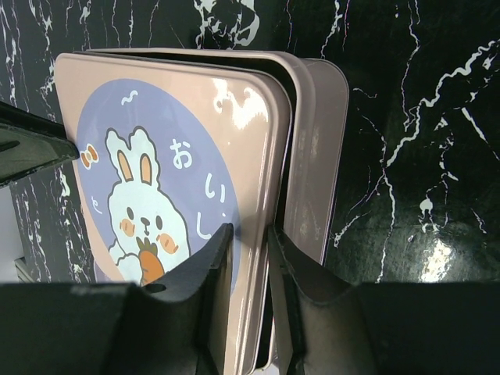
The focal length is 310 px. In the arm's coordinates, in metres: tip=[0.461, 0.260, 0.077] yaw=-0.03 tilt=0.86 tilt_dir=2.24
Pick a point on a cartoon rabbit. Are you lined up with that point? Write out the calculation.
Cartoon rabbit: at (150, 245)
Spot straight below the gripper: (249, 230)
Error right in the image ≈ -0.084 m
Error up in the image ≈ -0.032 m
Image right, in the arm's axes = (cos(yaw), sin(yaw)) = (cos(-0.03), sin(-0.03)) = (1.000, -0.030)
Image up, in the arm's axes = (-sin(yaw), cos(yaw)) = (0.030, 1.000)
Move = error right * image right + error up * image up = -0.084 * (1.000, -0.030) + (-0.032) * (0.030, 1.000) = (-0.085, -0.029) m
Target = tip + move = (0.461, 0.260) + (-0.085, -0.029) = (0.376, 0.231) m
Length of the move = sqrt((-0.085)^2 + (-0.029)^2) = 0.090 m
Lined up (within 0.02 m)? 0.090 >= 0.02, so no
